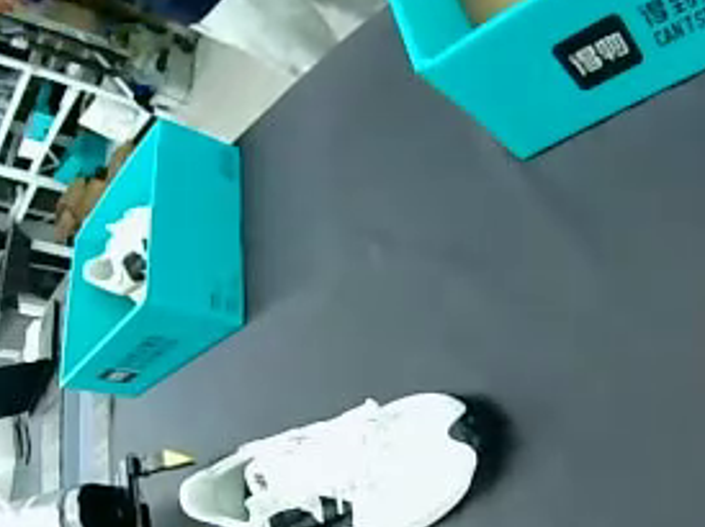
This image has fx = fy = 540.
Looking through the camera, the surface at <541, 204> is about 416 millimetres away.
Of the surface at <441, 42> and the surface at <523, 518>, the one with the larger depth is the surface at <441, 42>.
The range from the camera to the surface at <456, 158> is 495 millimetres.
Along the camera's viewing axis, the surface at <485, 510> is 370 millimetres out.
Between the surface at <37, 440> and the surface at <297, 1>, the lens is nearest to the surface at <297, 1>.
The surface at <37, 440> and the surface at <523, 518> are 1590 millimetres apart.
